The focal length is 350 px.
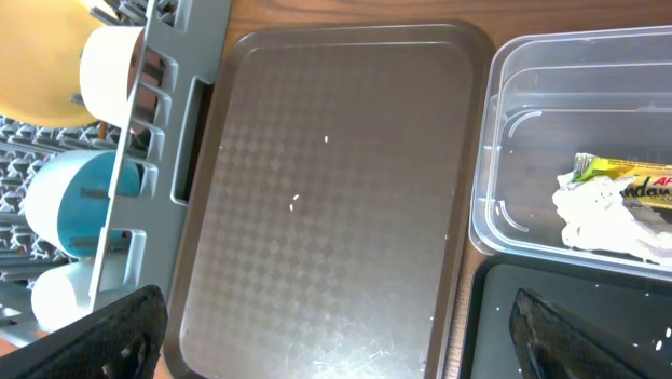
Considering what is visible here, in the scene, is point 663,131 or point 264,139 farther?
point 264,139

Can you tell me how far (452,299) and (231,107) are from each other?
31.7 centimetres

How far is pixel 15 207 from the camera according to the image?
0.490 m

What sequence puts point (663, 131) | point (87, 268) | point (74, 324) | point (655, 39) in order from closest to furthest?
point (74, 324) → point (655, 39) → point (663, 131) → point (87, 268)

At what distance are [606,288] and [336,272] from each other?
0.705 ft

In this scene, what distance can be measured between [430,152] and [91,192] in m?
0.322

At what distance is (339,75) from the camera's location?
0.369 meters

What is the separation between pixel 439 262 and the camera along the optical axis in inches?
11.92

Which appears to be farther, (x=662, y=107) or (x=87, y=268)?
(x=87, y=268)

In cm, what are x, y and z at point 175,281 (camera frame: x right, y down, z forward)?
(-18.3, 10.5, 39.6)

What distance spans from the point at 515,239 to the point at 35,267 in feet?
1.890

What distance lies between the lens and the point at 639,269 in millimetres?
243

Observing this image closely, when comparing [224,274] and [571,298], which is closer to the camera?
[571,298]

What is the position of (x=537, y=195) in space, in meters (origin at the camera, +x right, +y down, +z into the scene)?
(0.161, 0.005, 0.279)

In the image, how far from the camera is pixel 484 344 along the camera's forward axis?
278 millimetres

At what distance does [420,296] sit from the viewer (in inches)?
11.95

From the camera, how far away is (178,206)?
0.401 metres

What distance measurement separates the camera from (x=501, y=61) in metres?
0.251

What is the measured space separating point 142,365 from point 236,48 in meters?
0.401

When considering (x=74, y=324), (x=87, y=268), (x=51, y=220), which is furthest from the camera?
(x=87, y=268)

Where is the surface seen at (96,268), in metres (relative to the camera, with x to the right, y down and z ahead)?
(-0.223, 0.073, 0.321)

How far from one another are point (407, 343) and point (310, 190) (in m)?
0.169

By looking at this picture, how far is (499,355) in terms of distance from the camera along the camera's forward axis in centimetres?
27.3
